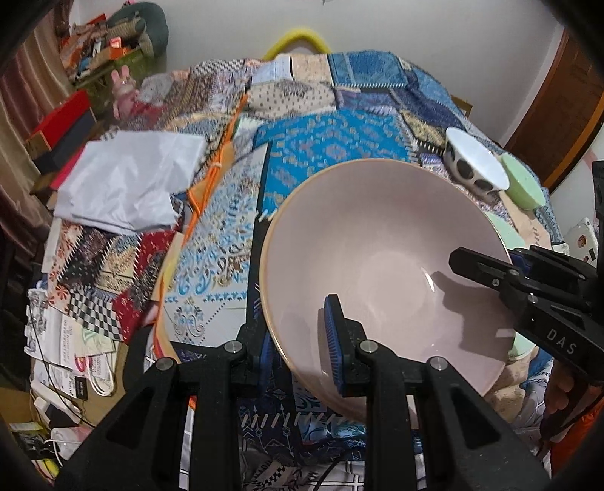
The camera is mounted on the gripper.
Where in the image can you see the large pink bowl? If it isn't there, say "None".
[385, 264]

Are the camera and the surface at [205, 247] more than 10cm apart?
yes

Estimate depth: the crumpled white sheet. Answer in cm. Round it. Tell me briefly. If it isn't there, say "None".
It's 42cm away.

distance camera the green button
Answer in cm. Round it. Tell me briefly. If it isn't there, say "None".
None

